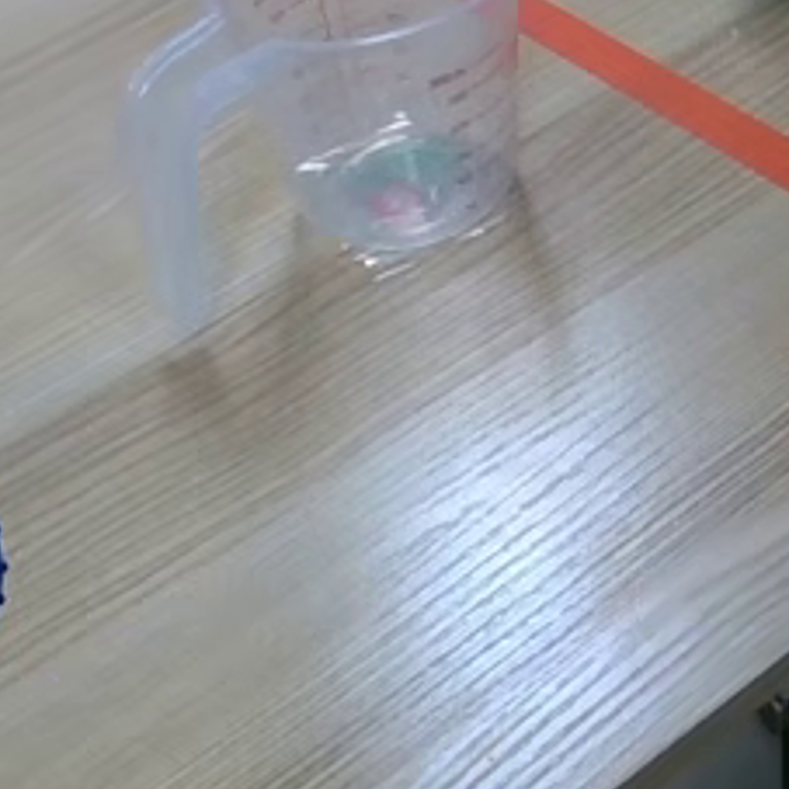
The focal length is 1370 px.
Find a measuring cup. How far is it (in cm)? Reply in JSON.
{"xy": [370, 67], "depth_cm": 37.2}
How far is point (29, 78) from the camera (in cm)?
53.1
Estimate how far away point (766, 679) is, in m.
0.324
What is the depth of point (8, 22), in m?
0.561
